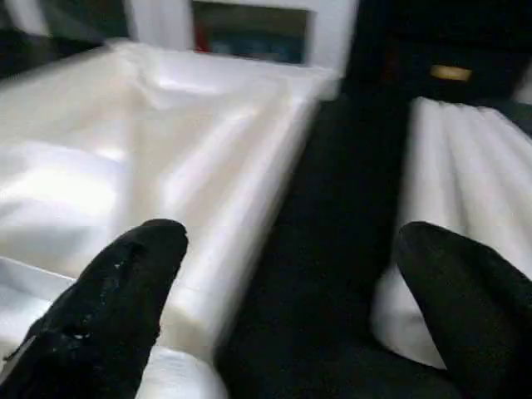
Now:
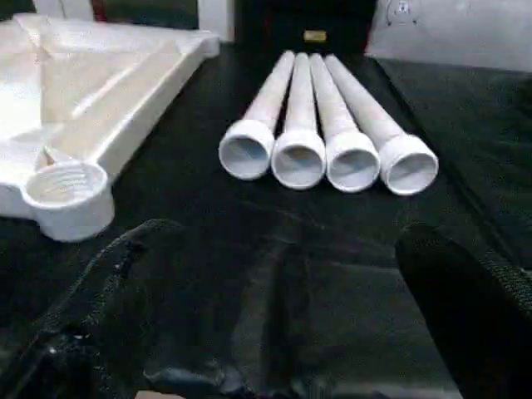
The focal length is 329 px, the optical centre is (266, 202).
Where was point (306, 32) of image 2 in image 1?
[439, 68]
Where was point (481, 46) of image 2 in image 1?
out of view
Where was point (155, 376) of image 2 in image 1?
out of view
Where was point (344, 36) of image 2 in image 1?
[492, 75]
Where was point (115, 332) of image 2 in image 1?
on the gripper
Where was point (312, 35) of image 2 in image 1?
[447, 72]
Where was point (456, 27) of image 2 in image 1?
out of view
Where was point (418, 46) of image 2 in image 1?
out of view
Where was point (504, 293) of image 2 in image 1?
on the gripper
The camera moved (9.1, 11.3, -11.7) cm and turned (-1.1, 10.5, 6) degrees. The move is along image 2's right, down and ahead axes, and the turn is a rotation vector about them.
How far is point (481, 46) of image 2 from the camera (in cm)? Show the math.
Match in image 1: out of view, so can't triangulate
Estimated depth ≈ 76.8 cm
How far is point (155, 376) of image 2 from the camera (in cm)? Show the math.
Match in image 1: out of view, so can't triangulate
Estimated depth ≈ 16.7 cm
